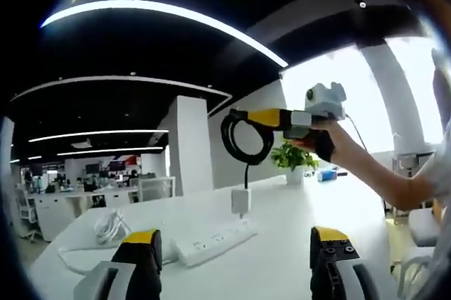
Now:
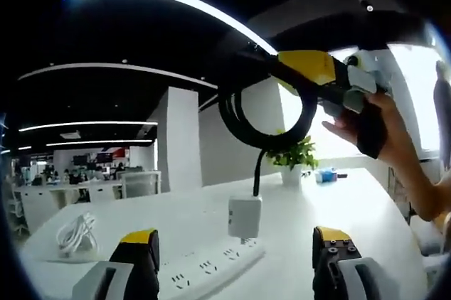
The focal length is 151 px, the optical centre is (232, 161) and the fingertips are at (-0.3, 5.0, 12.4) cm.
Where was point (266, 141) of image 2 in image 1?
[249, 159]
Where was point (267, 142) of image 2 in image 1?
[249, 159]
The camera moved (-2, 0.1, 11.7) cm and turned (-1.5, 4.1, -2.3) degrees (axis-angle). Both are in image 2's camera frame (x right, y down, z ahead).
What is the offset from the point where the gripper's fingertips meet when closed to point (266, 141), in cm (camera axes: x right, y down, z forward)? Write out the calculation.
In image 1: (249, 159)
Lens distortion: small
Without the rotation = (249, 159) rotated by (1.5, -4.1, 2.3) degrees = (238, 156)
Shift in x = 238 - 266 = -28 px
Pixels from centre = 238 - 232 = 6 px
Depth = (focal length * move right - pixels from centre * move ahead) / shift = (151 * (-2) - 6 * 11.7) / (-28) = (-302 - 70.2) / (-28) = -372.2 / (-28) = 13.3 cm
Right of the camera = (x - centre x) * depth / focal length = (266 - 232) * 13.3 / 151 = 3.0 cm
Down from the camera = (y - centre y) * depth / focal length = (141 - 161) * 13.3 / 151 = -1.8 cm
Offset = (right, down, depth) - fingertips = (3.0, -1.8, 13.3) - (-0.3, 5.0, 12.4) = (3.3, -6.8, 0.9) cm
Would the fingertips close on that exact spot? no
